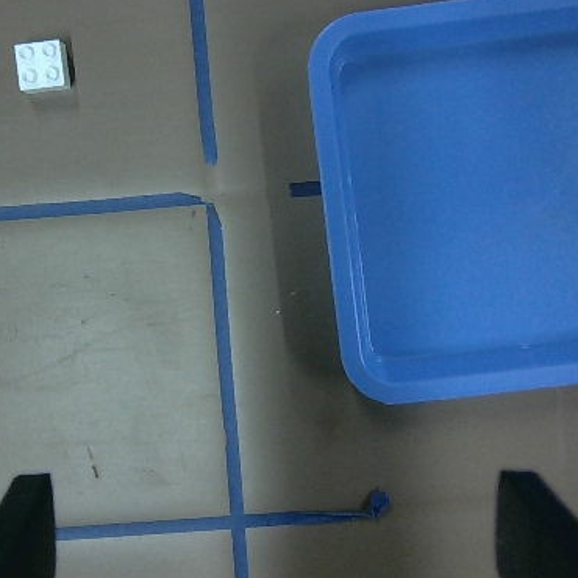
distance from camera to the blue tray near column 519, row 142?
~514 millimetres

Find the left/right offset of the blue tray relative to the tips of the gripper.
Right 195 millimetres

